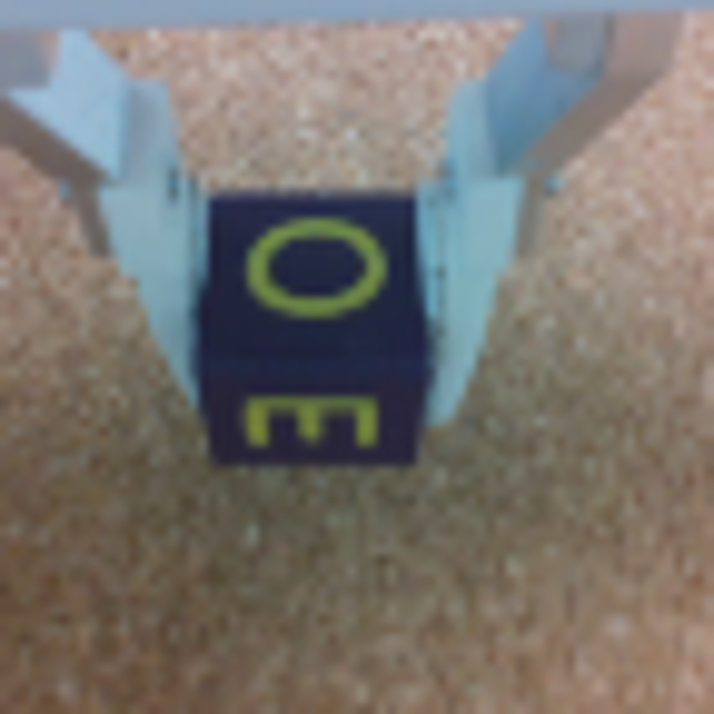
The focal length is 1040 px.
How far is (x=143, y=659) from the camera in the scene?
7.68 inches

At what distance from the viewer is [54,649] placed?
0.20m

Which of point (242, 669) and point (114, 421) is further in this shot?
point (114, 421)

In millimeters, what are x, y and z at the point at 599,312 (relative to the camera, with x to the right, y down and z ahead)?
(55, -10, 238)

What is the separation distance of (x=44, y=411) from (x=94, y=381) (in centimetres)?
1.2

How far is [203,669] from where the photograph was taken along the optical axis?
195 millimetres

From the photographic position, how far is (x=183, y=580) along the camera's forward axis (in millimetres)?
202

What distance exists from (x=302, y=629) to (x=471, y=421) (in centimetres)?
5.7

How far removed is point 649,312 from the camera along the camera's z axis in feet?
0.78

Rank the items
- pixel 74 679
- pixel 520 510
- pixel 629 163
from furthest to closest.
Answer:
pixel 629 163, pixel 520 510, pixel 74 679

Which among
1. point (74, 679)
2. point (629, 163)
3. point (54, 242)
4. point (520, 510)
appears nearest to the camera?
point (74, 679)

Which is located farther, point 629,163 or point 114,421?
point 629,163

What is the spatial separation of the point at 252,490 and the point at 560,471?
64 millimetres

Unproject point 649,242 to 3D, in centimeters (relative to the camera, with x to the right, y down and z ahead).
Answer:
(6.9, -2.7, 24.8)

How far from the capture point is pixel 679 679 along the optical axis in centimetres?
19.9

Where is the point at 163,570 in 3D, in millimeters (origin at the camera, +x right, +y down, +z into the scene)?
(-38, 42, 203)

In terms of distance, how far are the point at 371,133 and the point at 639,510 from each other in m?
0.11

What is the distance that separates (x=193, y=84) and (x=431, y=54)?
6.3cm

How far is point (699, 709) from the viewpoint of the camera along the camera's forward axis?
0.644 ft

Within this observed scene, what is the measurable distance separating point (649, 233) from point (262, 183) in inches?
3.67

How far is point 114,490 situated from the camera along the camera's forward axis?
21.1cm

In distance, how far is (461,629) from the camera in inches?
7.91

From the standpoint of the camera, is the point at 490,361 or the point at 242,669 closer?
the point at 242,669
